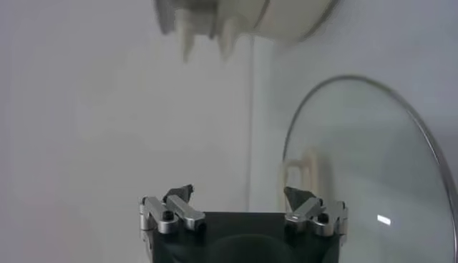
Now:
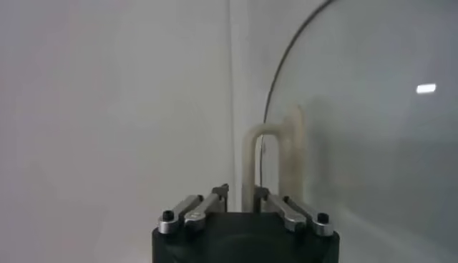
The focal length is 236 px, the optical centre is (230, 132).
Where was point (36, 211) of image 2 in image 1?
[82, 212]
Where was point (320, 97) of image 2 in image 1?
[322, 140]
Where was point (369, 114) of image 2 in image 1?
[353, 158]
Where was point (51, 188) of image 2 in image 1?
[96, 193]
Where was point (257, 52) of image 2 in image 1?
[275, 95]
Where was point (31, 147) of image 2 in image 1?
[84, 158]
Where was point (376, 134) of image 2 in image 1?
[357, 171]
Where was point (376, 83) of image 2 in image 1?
[357, 139]
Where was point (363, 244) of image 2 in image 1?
[348, 244]
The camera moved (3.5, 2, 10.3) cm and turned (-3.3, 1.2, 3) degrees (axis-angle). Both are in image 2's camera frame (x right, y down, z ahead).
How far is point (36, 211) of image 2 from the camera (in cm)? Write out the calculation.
Match in image 1: (82, 212)
Lens distortion: small
Without the rotation = (82, 212) rotated by (3.3, -1.2, -3) degrees = (82, 206)
Parallax in x = 82 − 36 = 46 px
Pixels from centre = 82 − 230 = -148 px
Depth = (focal length × move right − pixels from centre × move ahead) ÷ parallax = (236 × 3.5 − (-148) × 10.3) ÷ 46 = (826 − (-1524.4)) ÷ 46 = 2350.4 ÷ 46 = 51.1 cm
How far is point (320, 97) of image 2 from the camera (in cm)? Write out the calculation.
Match in image 1: (322, 140)
Lens distortion: small
Without the rotation = (322, 140) rotated by (3.3, -1.2, -3) degrees = (316, 122)
Parallax in y = 122 − 97 = 25 px
Pixels from centre = 122 − 132 = -10 px
Depth = (focal length × move down − pixels from centre × move ahead) ÷ parallax = (236 × 2 − (-10) × 10.3) ÷ 25 = (472 − (-103)) ÷ 25 = 575 ÷ 25 = 23.0 cm
